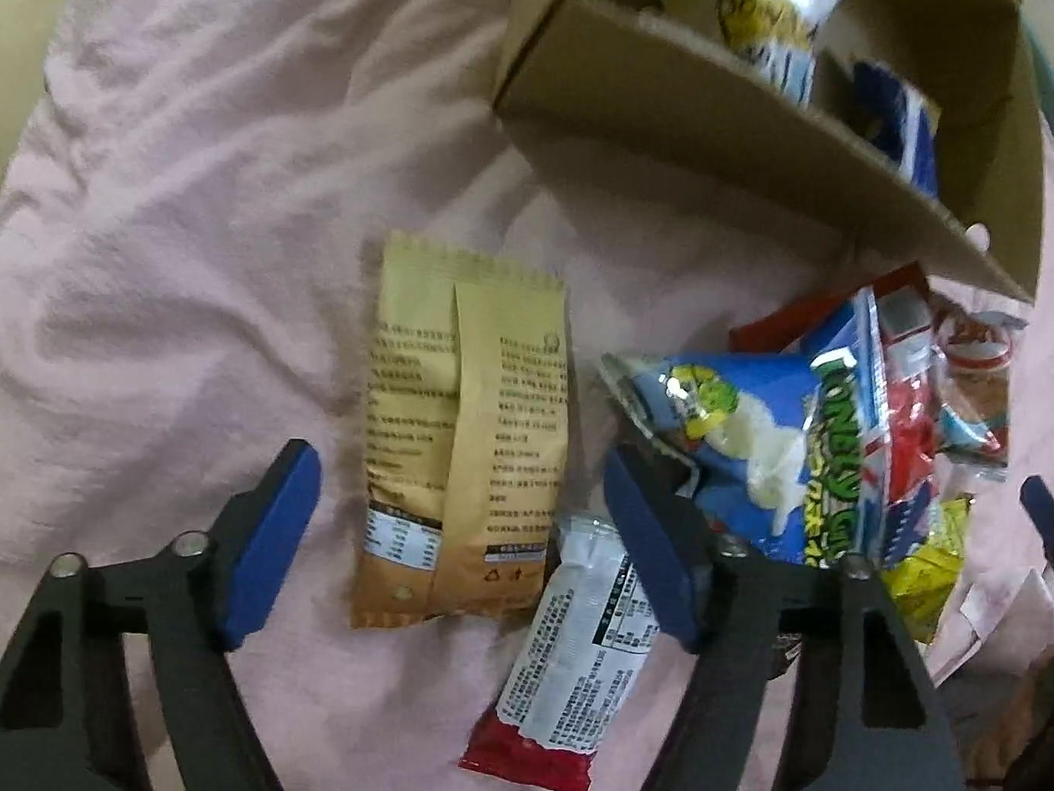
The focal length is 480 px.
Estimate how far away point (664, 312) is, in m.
0.148
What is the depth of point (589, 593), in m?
0.108
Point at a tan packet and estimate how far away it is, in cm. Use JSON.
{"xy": [467, 385], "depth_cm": 11.6}
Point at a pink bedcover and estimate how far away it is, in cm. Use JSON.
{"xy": [271, 59], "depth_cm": 13.7}
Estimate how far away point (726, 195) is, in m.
0.158
